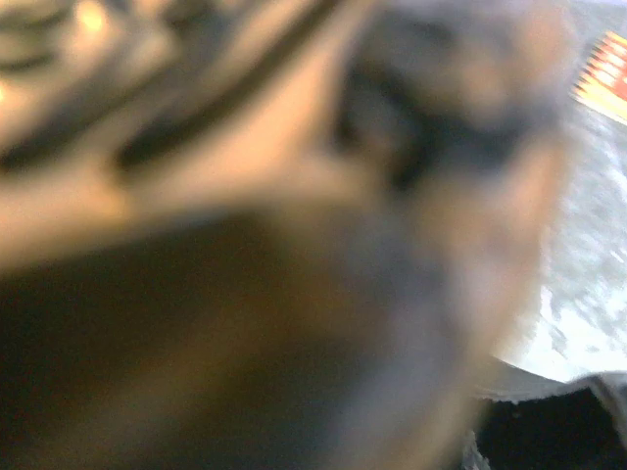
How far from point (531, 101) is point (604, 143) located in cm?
8.9

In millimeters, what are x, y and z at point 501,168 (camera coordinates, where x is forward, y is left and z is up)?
(436, -195, 69)

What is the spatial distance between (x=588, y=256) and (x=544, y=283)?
5.5 cm

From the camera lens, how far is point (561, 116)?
18.18 inches

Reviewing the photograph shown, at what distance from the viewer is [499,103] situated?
462 millimetres

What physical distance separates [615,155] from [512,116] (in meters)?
0.11

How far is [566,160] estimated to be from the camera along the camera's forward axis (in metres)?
0.44

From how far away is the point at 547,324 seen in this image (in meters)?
0.38

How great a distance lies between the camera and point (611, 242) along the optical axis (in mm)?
408

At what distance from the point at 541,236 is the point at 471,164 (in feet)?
0.32

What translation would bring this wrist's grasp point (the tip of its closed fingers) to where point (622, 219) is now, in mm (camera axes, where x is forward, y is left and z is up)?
(267, -314, 34)

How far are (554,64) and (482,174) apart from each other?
18.4 centimetres

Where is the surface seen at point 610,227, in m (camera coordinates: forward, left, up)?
(0.413, -0.296, 0.007)

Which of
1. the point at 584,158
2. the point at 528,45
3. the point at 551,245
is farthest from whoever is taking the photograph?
the point at 528,45

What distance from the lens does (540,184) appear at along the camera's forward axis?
43.3 centimetres

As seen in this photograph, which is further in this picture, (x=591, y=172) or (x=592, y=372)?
(x=591, y=172)

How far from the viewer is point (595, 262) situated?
0.40m

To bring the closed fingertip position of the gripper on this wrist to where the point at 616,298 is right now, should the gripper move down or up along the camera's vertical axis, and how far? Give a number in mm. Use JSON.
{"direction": "down", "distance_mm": 41}

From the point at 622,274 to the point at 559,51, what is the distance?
0.27 meters

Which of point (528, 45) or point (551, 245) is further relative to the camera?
point (528, 45)

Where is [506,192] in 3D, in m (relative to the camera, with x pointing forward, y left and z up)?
(0.428, -0.198, 0.043)

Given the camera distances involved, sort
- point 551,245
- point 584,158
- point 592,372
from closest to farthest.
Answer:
point 592,372 < point 551,245 < point 584,158

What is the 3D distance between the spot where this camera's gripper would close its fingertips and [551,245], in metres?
0.35

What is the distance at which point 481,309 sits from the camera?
38.2 centimetres

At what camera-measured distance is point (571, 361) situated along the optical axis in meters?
0.37

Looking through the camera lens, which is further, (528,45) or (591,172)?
(528,45)
